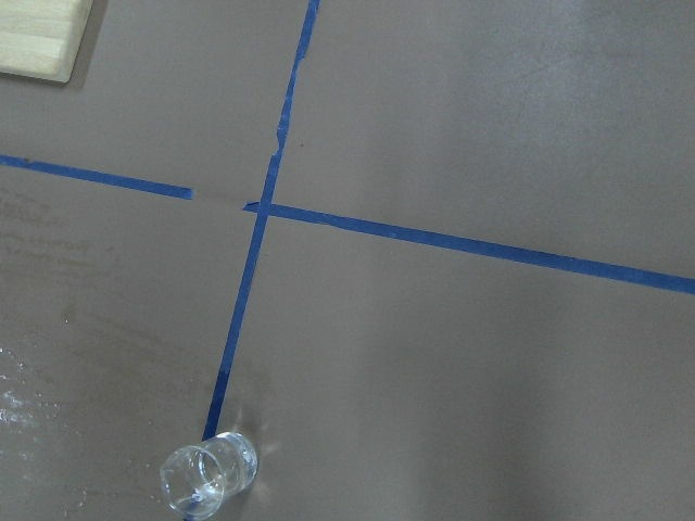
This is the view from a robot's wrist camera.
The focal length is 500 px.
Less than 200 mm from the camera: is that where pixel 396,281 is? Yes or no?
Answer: No.
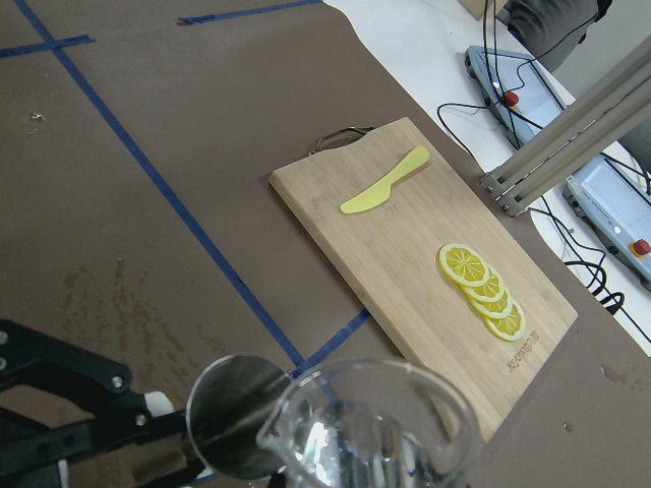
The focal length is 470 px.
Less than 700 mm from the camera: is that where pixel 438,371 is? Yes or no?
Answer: Yes.
